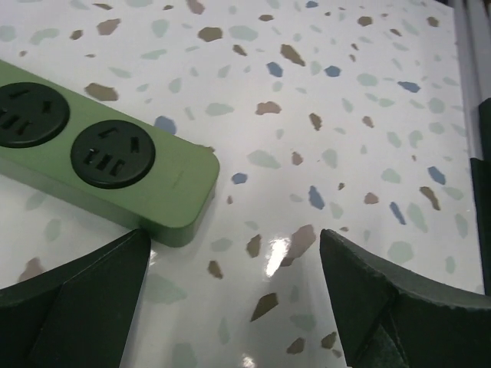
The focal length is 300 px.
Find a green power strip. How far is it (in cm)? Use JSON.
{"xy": [159, 192], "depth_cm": 13.5}
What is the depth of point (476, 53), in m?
0.303
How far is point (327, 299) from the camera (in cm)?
16.0
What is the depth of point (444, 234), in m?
0.197
